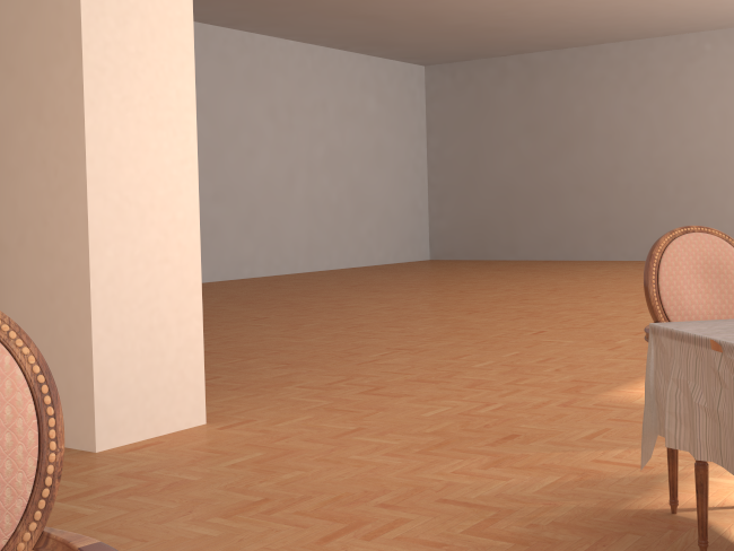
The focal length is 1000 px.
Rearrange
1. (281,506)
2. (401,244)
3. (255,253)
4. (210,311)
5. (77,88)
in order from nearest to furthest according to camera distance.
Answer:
(281,506) < (77,88) < (210,311) < (255,253) < (401,244)

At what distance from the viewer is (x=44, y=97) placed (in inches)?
176

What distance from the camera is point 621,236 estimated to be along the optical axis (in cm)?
1821

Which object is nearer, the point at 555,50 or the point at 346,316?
the point at 346,316

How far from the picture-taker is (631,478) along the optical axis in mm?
3690

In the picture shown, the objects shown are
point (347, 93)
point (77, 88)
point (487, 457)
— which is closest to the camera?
point (487, 457)

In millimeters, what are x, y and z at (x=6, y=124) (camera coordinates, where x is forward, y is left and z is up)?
(4644, 1658, 695)

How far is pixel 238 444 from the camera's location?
4.47 meters

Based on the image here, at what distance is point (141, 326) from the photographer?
4597mm

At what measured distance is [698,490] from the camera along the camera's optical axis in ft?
9.30

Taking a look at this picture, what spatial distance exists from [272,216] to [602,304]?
777 cm

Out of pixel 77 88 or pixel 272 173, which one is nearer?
pixel 77 88

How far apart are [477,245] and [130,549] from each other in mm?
17224

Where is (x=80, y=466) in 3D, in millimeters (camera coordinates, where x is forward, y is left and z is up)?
(4166, 1165, -778)

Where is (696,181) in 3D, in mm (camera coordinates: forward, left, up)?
(17316, -5775, 1652)

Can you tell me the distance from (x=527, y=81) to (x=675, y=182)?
3.53 metres

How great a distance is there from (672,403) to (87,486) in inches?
90.3

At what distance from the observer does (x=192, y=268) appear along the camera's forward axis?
4842mm

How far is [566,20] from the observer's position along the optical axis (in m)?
15.8

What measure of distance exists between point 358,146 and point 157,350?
14286 millimetres

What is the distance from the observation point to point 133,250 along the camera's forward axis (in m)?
4.55

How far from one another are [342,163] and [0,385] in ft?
56.4
